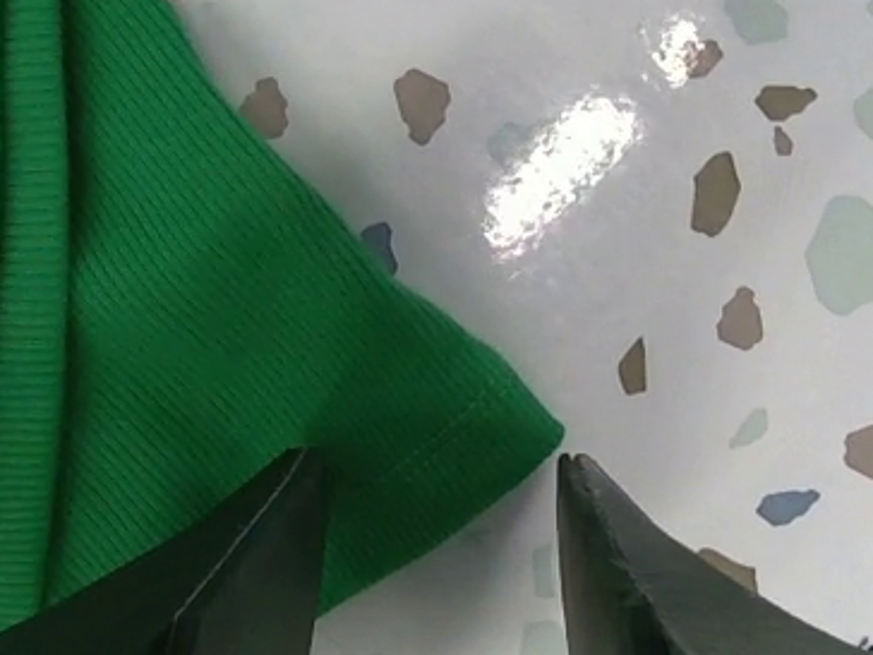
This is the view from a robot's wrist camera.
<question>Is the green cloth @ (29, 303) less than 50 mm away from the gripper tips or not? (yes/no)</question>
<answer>no</answer>
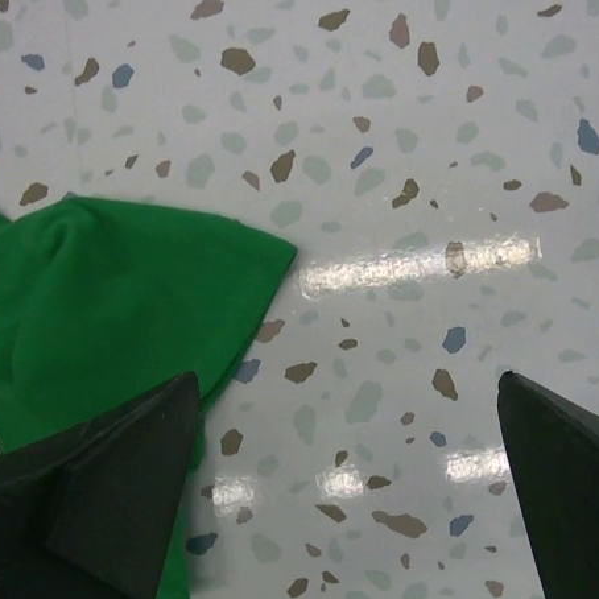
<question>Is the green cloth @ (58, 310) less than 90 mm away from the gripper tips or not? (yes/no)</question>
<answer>no</answer>
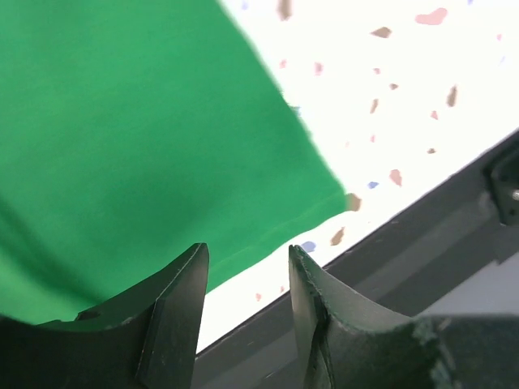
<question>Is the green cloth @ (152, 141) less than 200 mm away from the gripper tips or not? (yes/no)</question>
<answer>yes</answer>
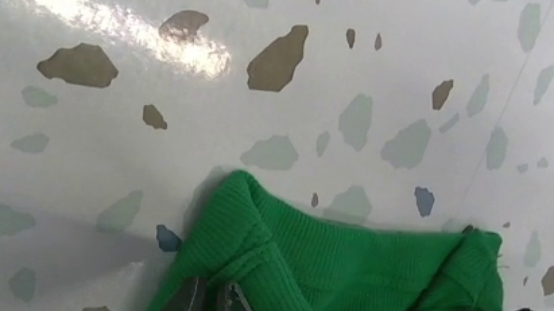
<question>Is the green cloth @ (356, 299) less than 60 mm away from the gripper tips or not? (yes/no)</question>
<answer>no</answer>
